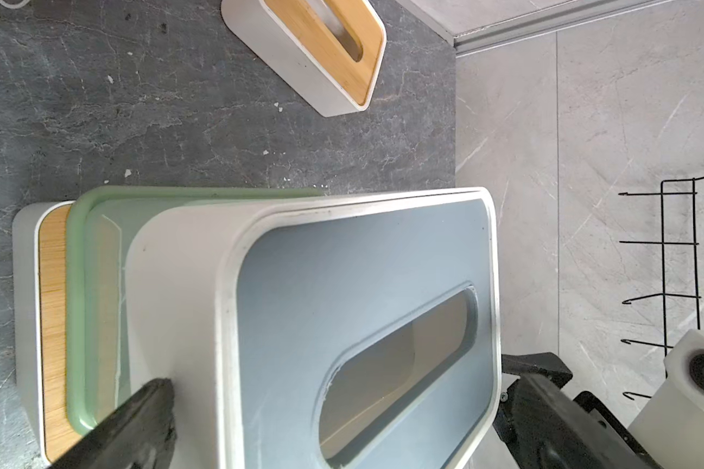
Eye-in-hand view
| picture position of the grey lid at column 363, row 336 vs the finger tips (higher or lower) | higher |
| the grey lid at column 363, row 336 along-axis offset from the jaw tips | 1 in |
